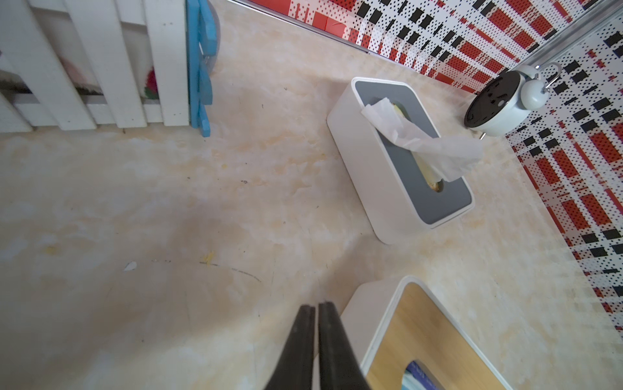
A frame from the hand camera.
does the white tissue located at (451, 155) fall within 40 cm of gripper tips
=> Yes.
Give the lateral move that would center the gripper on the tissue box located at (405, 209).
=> Right: 9 cm.
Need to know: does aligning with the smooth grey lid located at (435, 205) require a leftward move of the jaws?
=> No.
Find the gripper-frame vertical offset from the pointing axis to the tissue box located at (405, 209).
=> Down: 2 cm.
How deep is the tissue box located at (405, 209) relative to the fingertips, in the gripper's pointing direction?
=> 12 cm.
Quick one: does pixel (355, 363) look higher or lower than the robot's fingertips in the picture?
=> Lower.
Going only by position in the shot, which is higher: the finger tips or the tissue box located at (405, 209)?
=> The tissue box located at (405, 209).
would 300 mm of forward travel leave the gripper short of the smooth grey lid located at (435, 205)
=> No.
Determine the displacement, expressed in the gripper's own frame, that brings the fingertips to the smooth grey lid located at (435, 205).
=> Right: 13 cm; down: 3 cm; forward: 14 cm.
